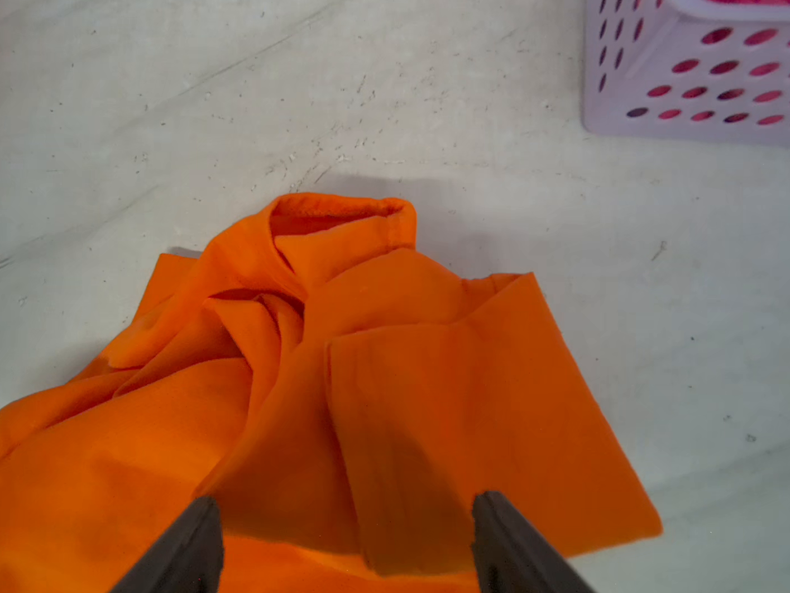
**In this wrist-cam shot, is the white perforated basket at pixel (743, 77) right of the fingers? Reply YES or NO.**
YES

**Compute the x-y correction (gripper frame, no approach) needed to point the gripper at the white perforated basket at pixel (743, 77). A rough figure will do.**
6 inches to the right, then 4 inches up

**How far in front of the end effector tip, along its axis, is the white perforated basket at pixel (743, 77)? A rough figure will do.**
5 inches

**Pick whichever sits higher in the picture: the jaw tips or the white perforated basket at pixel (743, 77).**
the white perforated basket at pixel (743, 77)

